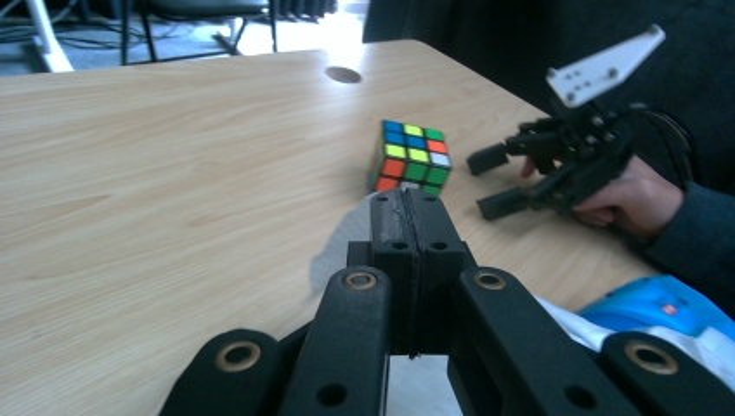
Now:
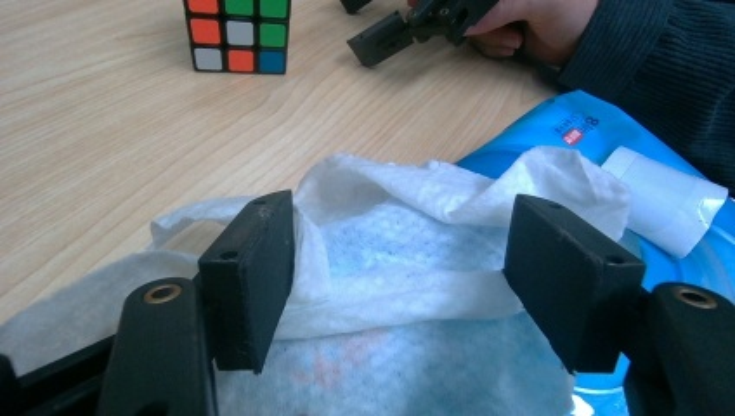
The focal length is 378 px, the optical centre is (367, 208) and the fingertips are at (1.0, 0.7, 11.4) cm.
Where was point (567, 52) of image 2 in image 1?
[654, 233]
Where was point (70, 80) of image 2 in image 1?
[290, 204]
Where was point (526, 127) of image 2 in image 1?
[632, 297]
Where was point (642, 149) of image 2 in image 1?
[727, 332]
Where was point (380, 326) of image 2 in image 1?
out of view
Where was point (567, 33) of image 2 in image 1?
[655, 220]
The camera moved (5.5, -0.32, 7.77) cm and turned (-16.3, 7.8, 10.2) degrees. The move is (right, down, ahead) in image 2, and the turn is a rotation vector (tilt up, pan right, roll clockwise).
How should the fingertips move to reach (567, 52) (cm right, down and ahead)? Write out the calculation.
In image 1: (654, 233)
Lens distortion: small
With the camera's turn undone = (654, 233) rotated by (16.3, -7.8, -10.2) degrees = (580, 82)
Parallax in y = 82 - 52 = 30 px
Pixels from centre = 82 - 208 = -126 px
Depth = (focal length * move down - pixels from centre * move ahead) / parallax = (378 * (-0.32) - (-126) * 7.77) / 30 = (-120.96 - (-979.02)) / 30 = 858.06 / 30 = 28.6 cm
Right of the camera: about 15.3 cm
Down from the camera: about -11.9 cm
From the fingertips = (right, down, depth) - fingertips = (15.3, -11.9, 28.6) - (1.0, 0.7, 11.4) = (14.3, -12.6, 17.2) cm
Between the fingers? no
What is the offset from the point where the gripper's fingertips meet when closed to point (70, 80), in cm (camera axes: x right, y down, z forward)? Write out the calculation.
In image 1: (290, 204)
Lens distortion: small
With the camera's turn undone = (290, 204) rotated by (16.3, -7.8, -10.2) degrees = (221, 111)
Parallax in x = 221 - 70 = 151 px
Pixels from centre = 221 - 367 = -146 px
Depth = (focal length * move right - pixels from centre * move ahead) / parallax = (378 * 5.5 - (-146) * 7.77) / 151 = (2079 - (-1134.42)) / 151 = 3213.42 / 151 = 21.3 cm
Right of the camera: about -17.0 cm
Down from the camera: about -7.3 cm
From the fingertips = (right, down, depth) - fingertips = (-17.0, -7.3, 21.3) - (1.0, 0.7, 11.4) = (-18.0, -8.0, 9.9) cm
Between the fingers? no
